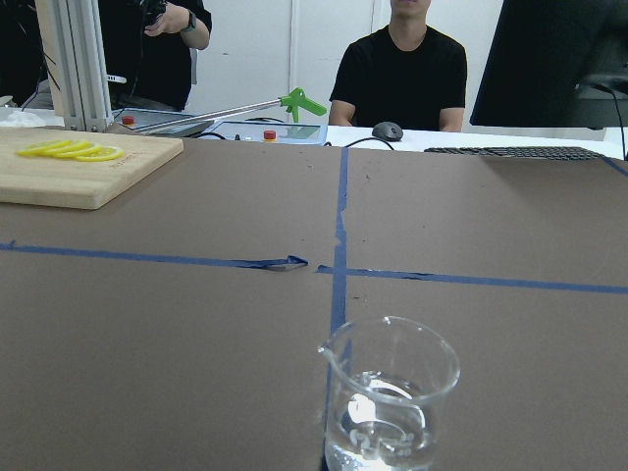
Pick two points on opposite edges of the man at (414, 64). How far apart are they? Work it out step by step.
True size ≈ 44.2 cm
Endpoints: (342, 60), (466, 67)
Apparent size = sqrt((466 - 342)^2 + (67 - 60)^2) = 124 px
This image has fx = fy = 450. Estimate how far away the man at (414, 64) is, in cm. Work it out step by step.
Depth = focal length * true size / apparent size = 450 * 44.2 / 124 = 160.4 cm
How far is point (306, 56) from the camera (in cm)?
243.4
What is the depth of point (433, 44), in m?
1.595
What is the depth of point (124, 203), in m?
0.460
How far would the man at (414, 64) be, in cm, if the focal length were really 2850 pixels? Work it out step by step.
Depth = focal length * true size / apparent size = 2850 * 44.2 / 124 = 1015.9 cm
